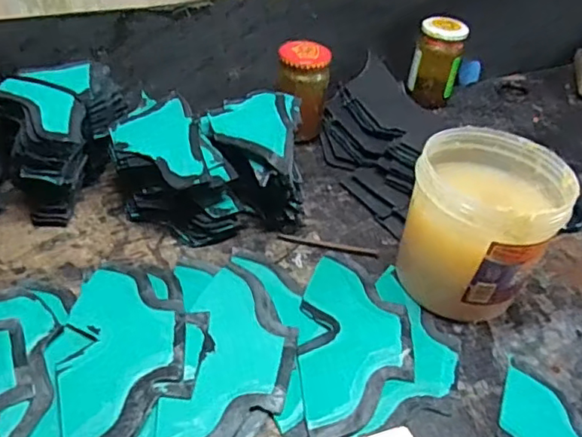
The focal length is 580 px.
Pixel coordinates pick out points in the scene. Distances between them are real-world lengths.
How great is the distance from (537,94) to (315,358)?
0.63 metres

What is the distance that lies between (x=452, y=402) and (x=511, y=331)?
10.6 cm

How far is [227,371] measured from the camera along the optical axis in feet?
1.42

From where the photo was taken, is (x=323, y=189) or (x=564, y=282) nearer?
(x=564, y=282)

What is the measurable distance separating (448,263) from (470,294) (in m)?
0.03

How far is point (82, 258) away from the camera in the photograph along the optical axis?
1.719 ft

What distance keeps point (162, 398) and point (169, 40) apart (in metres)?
0.40

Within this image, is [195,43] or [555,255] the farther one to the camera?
[195,43]

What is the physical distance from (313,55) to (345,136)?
101 millimetres

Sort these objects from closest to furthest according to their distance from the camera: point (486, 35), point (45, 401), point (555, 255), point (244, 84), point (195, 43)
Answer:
point (45, 401)
point (555, 255)
point (195, 43)
point (244, 84)
point (486, 35)

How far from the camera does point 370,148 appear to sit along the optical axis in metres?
0.67

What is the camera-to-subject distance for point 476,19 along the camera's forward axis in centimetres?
86.7

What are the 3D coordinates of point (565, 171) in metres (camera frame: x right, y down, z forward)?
(0.225, -0.039, 0.486)

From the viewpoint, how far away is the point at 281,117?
573 millimetres

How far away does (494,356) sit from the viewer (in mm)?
488

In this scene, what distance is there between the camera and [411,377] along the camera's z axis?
0.45 metres

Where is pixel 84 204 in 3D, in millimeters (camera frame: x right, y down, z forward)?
(-212, -14, 585)

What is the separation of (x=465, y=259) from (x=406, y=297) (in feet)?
0.26

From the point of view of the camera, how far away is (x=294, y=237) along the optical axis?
1.891 feet

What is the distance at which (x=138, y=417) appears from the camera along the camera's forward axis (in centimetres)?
39.5

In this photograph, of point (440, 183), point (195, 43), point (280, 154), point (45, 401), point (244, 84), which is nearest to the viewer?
point (45, 401)

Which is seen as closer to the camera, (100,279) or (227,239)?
(100,279)

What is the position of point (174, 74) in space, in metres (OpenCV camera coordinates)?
(-0.137, -0.168, 0.672)
